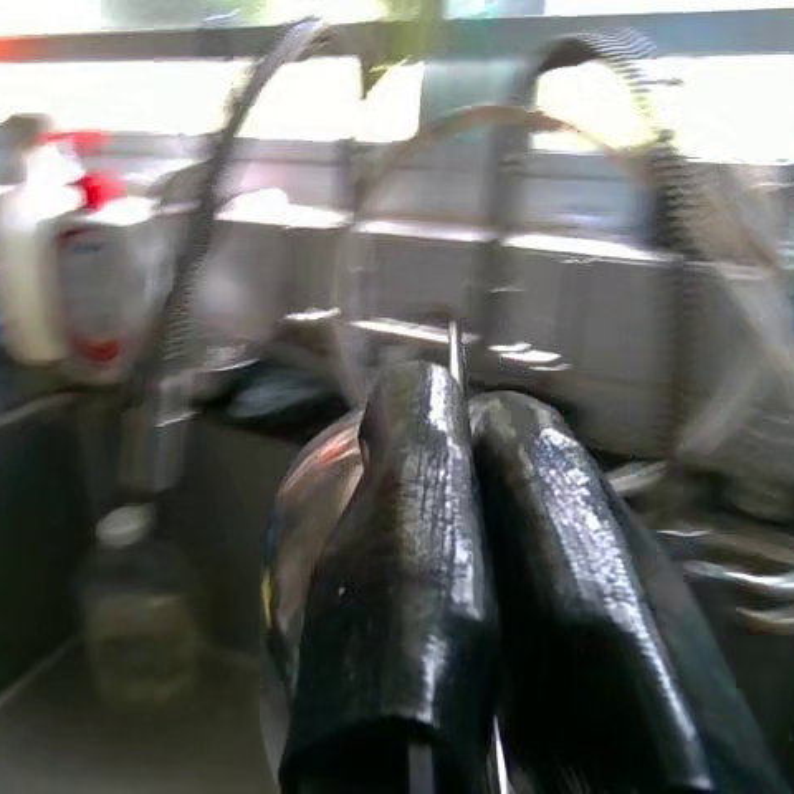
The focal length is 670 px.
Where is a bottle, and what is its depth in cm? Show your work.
Position in the image: (143, 637)
Edges: (85, 618), (185, 598)
Size in pixels = √((185 − 85)² + (618 − 598)²) = 102 px
Real size ≈ 7.5 cm
Distance from the camera = focal length × real size / size in pixels = 670 × 7.5 / 102 = 49.3 cm
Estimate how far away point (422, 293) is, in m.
0.44
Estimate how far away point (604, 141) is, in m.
0.33
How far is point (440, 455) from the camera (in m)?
0.07
